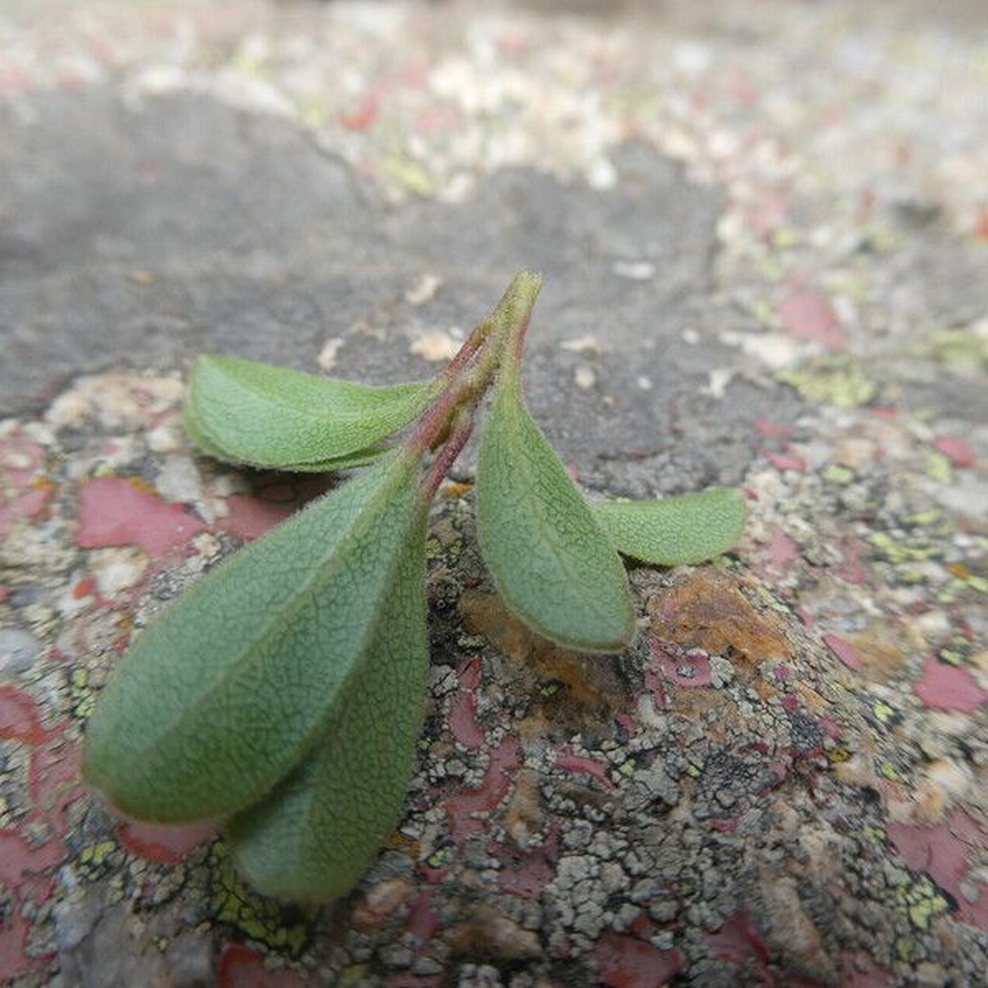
Q: Ignore everything else; how wide is the plant stem at x=473, y=376? Reply in plain English.
A: A gripper closing on the plant stem at x=473, y=376 needs an opening of about 2 mm.
Q: Compute the depth of the small plant sprout in camera coordinates. Reply in plain English.
A: In camera coordinates, the small plant sprout has a depth of 73 mm.
